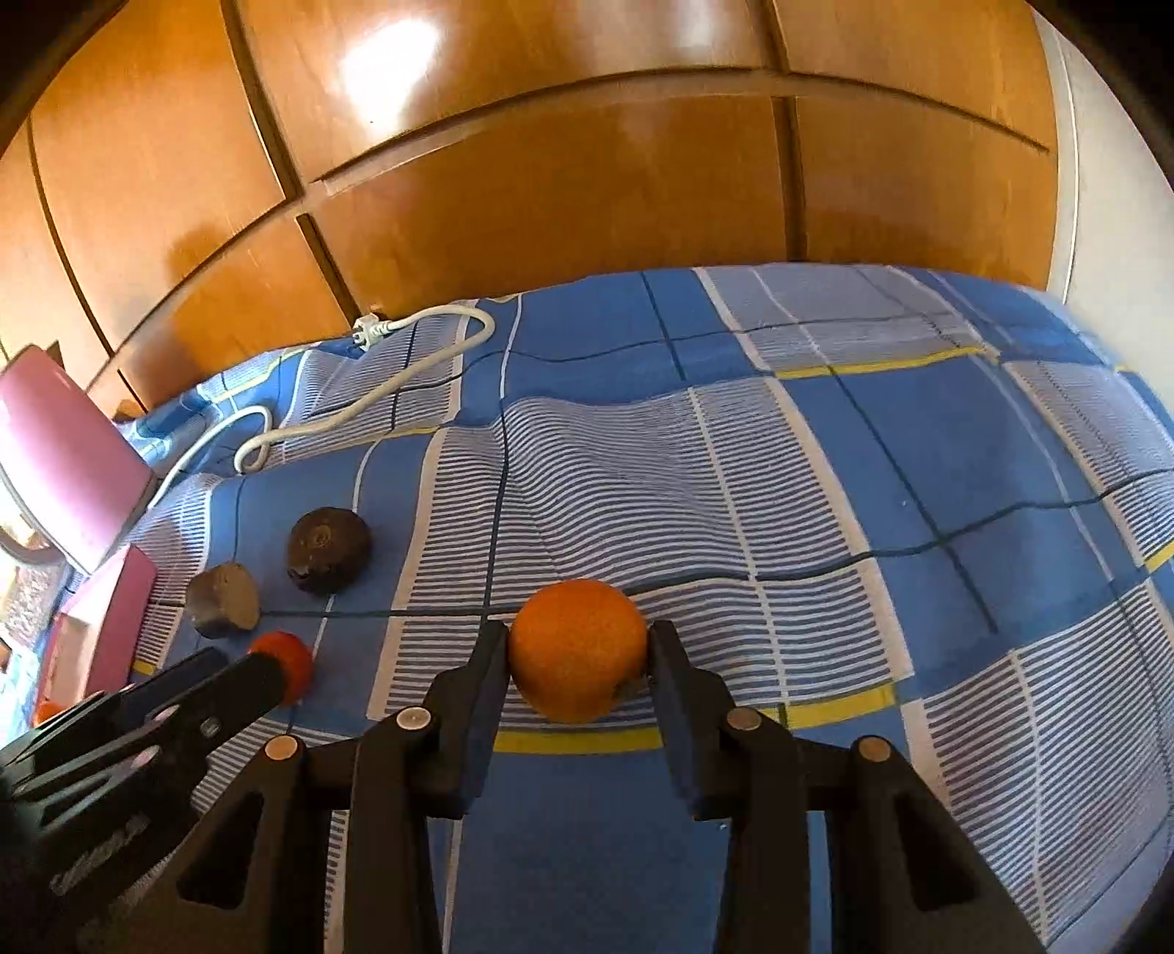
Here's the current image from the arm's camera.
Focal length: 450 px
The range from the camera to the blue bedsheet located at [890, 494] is 138 millimetres.
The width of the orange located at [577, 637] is 33 millimetres.
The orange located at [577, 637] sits 100 millimetres from the camera.
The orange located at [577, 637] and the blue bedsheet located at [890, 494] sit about 127 millimetres from each other.
